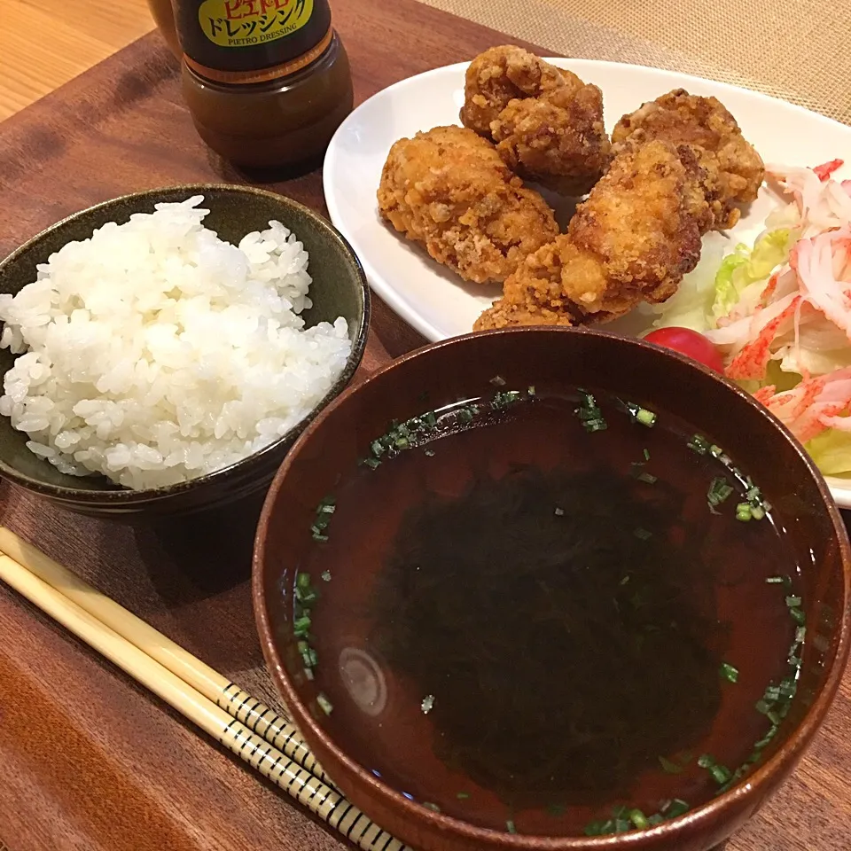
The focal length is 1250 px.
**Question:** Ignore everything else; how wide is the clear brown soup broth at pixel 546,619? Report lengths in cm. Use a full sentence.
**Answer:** The true width of the clear brown soup broth at pixel 546,619 is 9.8 cm.

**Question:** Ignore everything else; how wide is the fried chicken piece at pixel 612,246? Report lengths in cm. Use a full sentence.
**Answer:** The true width of the fried chicken piece at pixel 612,246 is 3.3 cm.

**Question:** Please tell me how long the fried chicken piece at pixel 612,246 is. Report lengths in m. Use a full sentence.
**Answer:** The estimate for the length of the fried chicken piece at pixel 612,246 is 0.074 m.

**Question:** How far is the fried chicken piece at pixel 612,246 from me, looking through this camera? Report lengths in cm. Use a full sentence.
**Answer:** The distance between the lens and the fried chicken piece at pixel 612,246 is 33.0 cm.

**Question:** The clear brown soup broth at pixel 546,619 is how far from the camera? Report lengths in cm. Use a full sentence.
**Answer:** The clear brown soup broth at pixel 546,619 appears at a camera distance of 25.6 cm.

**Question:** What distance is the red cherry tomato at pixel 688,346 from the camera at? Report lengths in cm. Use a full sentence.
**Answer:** The camera is separated from the red cherry tomato at pixel 688,346 by 33.8 cm.

